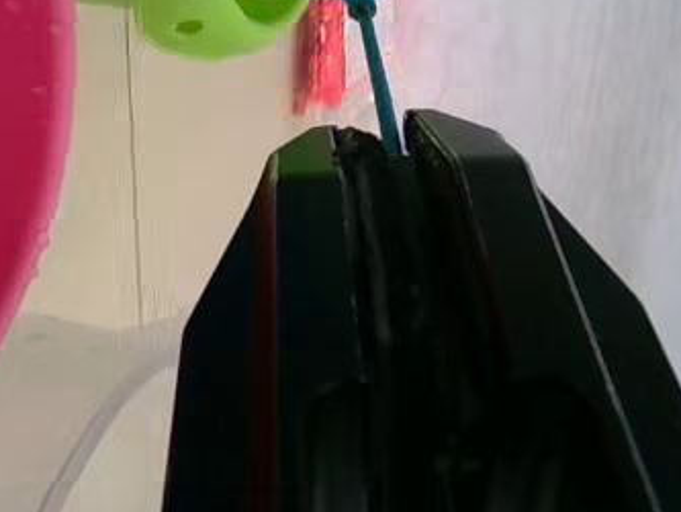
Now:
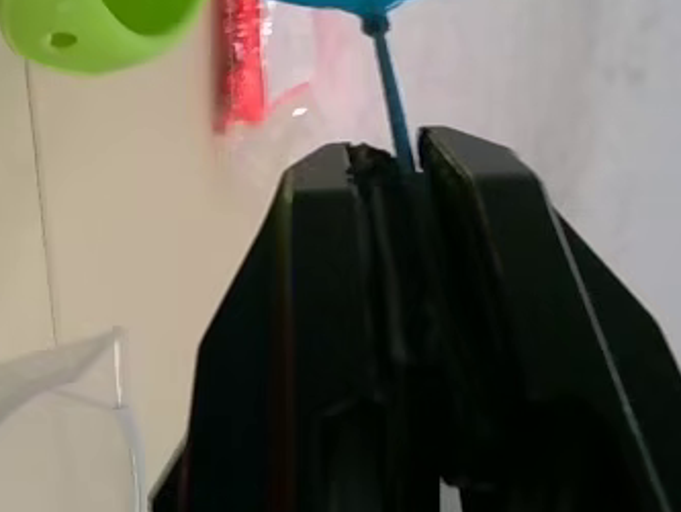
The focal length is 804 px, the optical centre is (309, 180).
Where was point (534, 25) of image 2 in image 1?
[627, 15]
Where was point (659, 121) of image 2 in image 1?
out of view
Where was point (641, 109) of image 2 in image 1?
out of view
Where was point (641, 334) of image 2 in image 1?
on the gripper
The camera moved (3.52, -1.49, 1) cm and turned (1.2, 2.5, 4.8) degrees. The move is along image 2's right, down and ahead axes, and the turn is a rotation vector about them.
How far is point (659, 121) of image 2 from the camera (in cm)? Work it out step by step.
In image 1: out of view, so can't triangulate
Estimated depth ≈ 64.5 cm
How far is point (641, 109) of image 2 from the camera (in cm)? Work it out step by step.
In image 1: out of view, so can't triangulate
Estimated depth ≈ 64.7 cm
